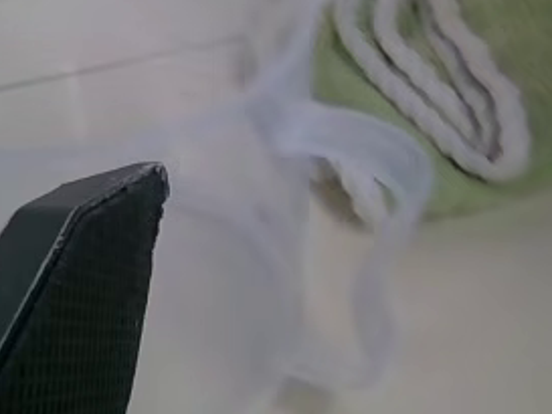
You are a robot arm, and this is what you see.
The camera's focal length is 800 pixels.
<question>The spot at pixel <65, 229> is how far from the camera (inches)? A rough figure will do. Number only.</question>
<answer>3</answer>
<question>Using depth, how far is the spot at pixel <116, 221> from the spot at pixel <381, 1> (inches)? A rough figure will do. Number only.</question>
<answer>10</answer>
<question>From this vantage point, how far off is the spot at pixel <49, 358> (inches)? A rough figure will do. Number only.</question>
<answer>3</answer>
